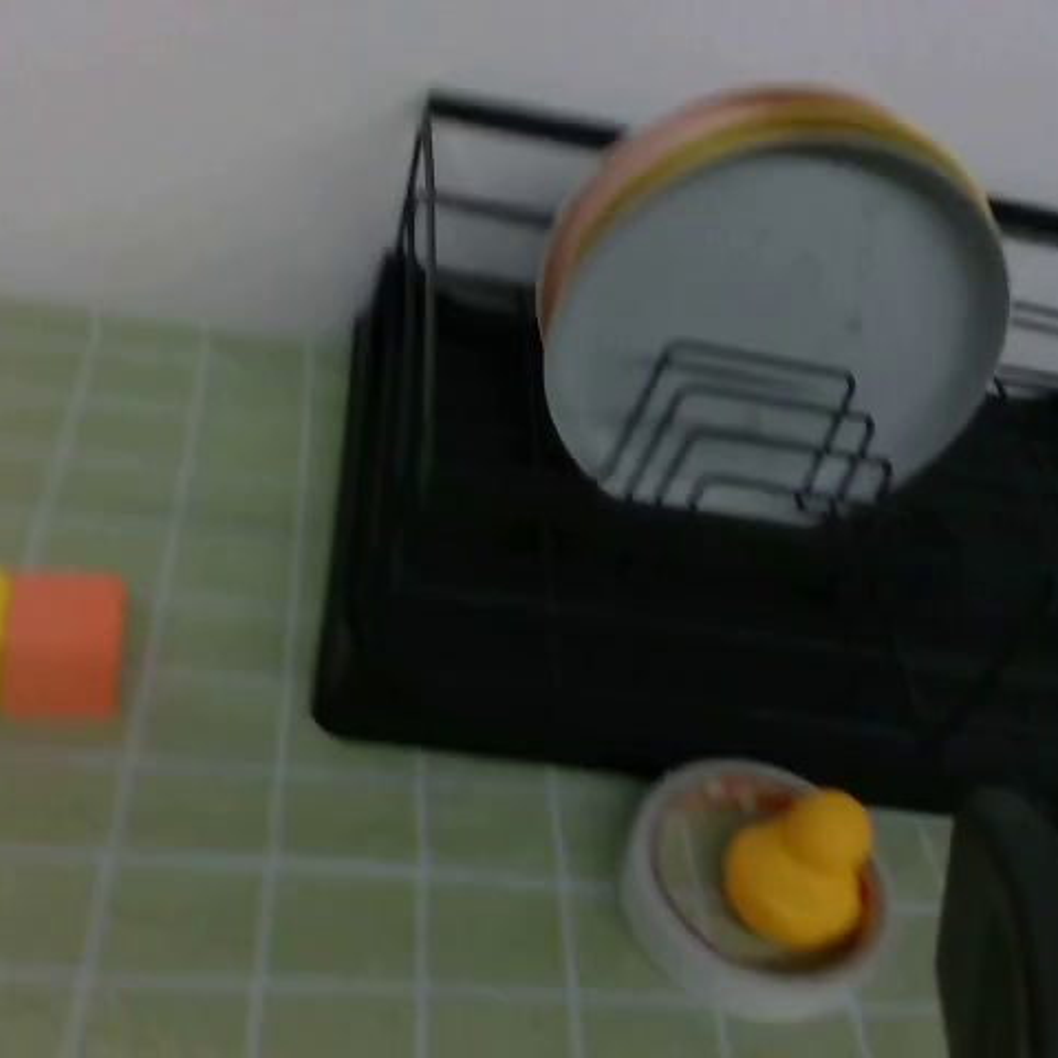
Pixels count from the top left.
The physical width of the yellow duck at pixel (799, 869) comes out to 50mm.
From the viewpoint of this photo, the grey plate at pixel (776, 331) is 561mm away.
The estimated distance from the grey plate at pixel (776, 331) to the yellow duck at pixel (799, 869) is 224mm.
